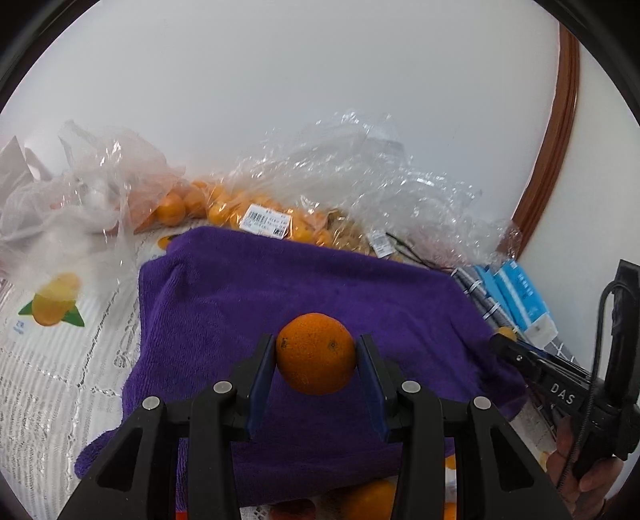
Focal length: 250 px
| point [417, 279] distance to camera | 30.0 centimetres |
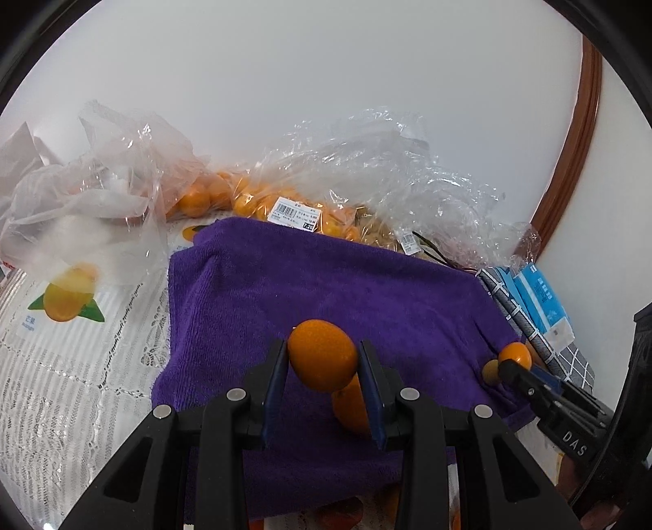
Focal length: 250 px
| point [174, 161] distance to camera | 19.3 centimetres |
